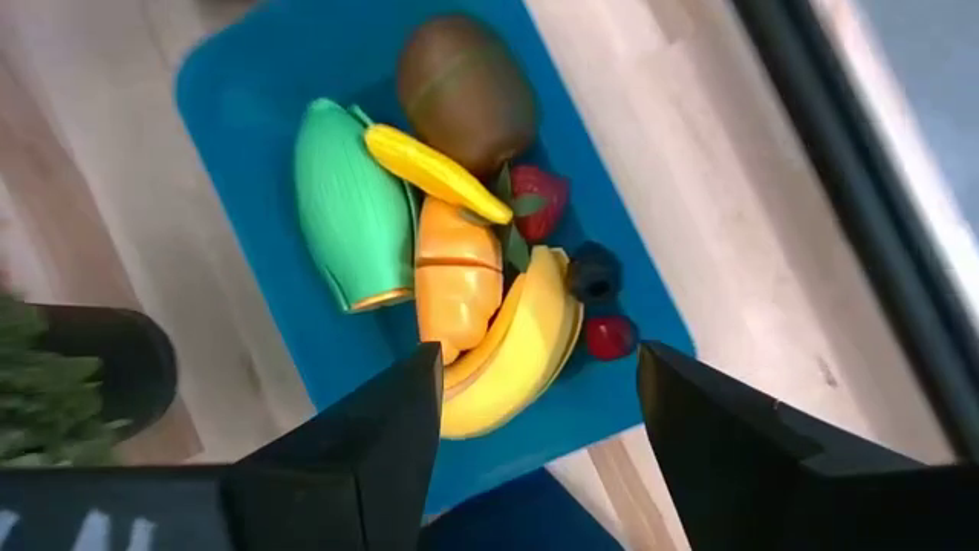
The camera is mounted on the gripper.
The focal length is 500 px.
The gripper is lined up with the teal-blue rectangular plastic tupperware tub at (245, 92) once it moves 11.3 cm left and 5.5 cm up.
The curved yellow banana at (513, 360) is at a depth of 20.1 cm.
For the fingers to point right at the red strawberry at (539, 199), the wrist-cam view says move up.
The gripper's remaining advance to be level with the red strawberry at (539, 199) is 10.1 cm.
The side-to-side move that centers the gripper on the curved yellow banana at (513, 360) is 0.5 cm left.
Depth-wise, along the approach, the teal-blue rectangular plastic tupperware tub at (245, 92) lies in front of the fingers by 11.6 cm.
